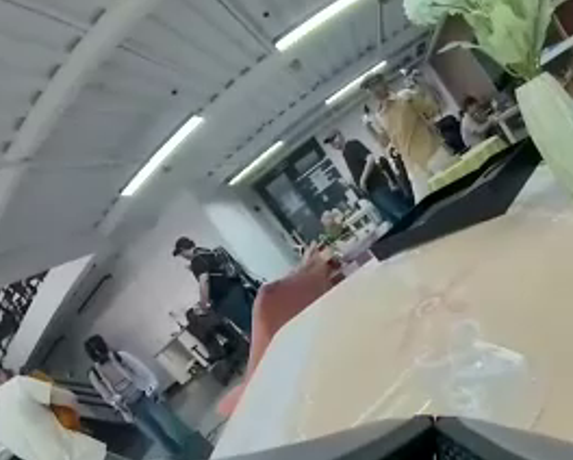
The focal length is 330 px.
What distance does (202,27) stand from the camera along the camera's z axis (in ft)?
9.211

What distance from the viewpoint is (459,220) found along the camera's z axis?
40.8cm

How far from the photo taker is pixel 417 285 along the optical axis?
0.359 m

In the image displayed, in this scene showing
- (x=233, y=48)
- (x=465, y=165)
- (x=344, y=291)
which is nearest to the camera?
(x=344, y=291)

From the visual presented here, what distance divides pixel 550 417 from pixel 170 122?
14.076 feet

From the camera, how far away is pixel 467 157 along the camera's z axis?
1.747 metres

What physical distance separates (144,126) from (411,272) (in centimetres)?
383.7

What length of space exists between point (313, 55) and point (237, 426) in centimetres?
459.3

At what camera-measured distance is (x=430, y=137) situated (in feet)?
8.104

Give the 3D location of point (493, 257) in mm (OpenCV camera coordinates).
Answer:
(194, 25, 268)

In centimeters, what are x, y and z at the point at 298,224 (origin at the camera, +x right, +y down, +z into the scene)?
(17.6, -8.3, 518.9)

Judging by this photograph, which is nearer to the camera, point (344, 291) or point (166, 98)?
point (344, 291)

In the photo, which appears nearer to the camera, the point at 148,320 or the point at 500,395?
the point at 500,395

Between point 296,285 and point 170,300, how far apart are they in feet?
15.035

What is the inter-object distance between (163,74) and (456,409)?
139.64 inches

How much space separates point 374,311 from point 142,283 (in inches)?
218.90

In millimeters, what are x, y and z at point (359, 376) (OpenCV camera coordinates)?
(58, 132, 276)

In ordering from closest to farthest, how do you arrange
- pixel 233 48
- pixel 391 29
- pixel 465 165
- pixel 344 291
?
1. pixel 344 291
2. pixel 465 165
3. pixel 233 48
4. pixel 391 29

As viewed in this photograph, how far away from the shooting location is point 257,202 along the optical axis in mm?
5522

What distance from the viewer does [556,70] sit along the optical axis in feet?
6.267

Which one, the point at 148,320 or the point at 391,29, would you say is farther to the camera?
the point at 148,320

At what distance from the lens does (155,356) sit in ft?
17.428

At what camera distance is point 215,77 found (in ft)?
11.961
